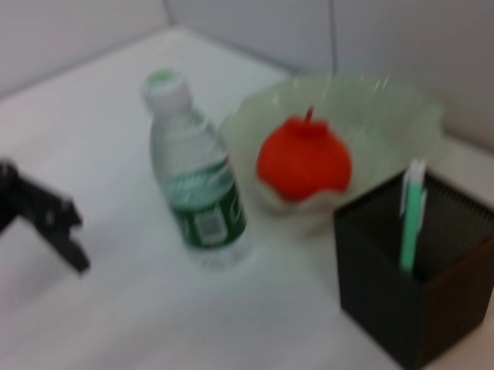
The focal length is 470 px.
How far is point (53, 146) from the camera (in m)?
0.614
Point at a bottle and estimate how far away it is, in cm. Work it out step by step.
Location: (194, 175)
Endpoints: (157, 180), (227, 158)
Span in the image = sqrt((227 - 157)^2 + (180 - 158)^2) = 73 px
Real span: about 5.5 cm
Depth = focal length * real span / span in the image = 470 * 5.5 / 73 = 35.4 cm
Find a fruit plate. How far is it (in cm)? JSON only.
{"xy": [384, 119], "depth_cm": 49.5}
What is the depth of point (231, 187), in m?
0.365
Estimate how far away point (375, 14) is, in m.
0.492
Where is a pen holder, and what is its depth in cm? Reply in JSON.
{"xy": [417, 314], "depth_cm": 26.1}
